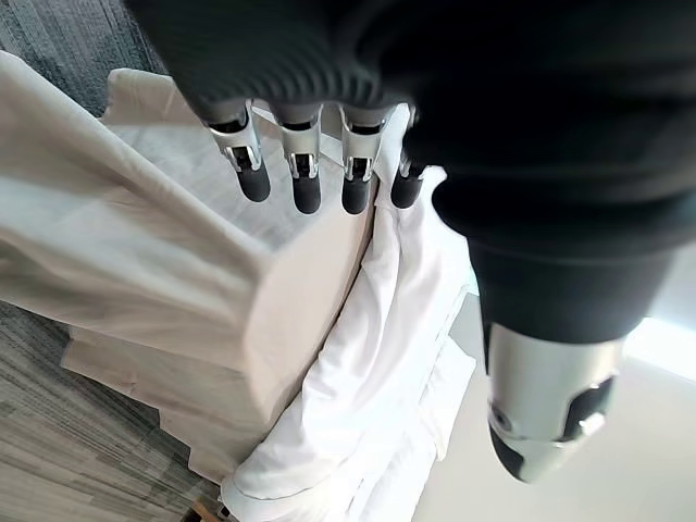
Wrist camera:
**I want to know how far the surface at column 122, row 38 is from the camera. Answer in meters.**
Estimated at 0.542 meters.

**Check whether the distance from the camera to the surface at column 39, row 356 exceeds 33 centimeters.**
yes

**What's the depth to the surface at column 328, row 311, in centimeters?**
36.8 centimeters or so.

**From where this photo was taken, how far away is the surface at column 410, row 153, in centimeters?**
6.8 centimeters or so.

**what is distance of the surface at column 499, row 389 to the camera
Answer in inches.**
3.2 inches, roughly.

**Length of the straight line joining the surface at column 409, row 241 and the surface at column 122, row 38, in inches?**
About 22.9 inches apart.

